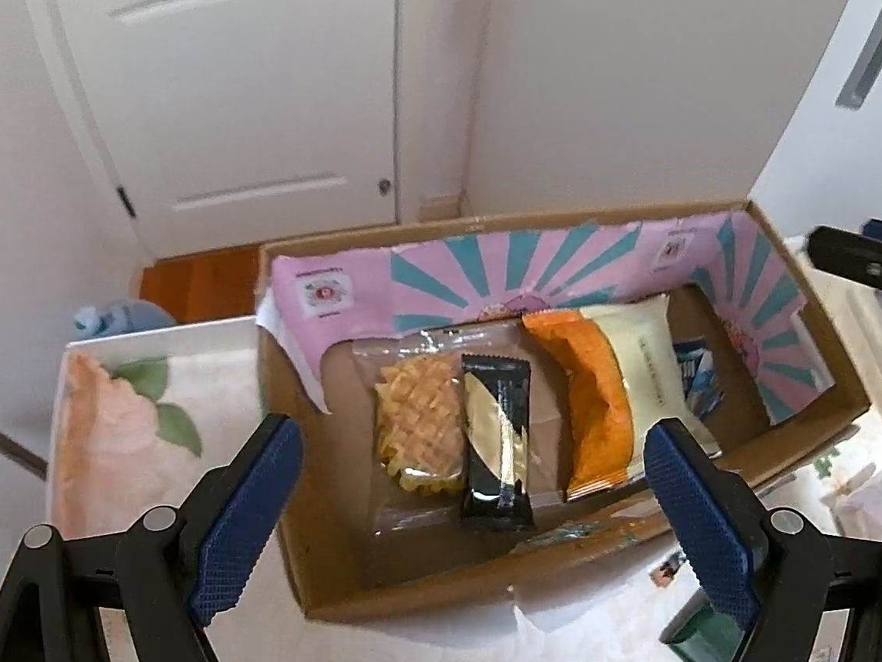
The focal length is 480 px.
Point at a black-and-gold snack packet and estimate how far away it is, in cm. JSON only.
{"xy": [495, 383], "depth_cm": 26.1}
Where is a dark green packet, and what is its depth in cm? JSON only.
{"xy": [708, 638], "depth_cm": 20.8}
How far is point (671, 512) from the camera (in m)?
0.091
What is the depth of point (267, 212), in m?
1.215
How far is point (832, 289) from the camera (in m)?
0.358
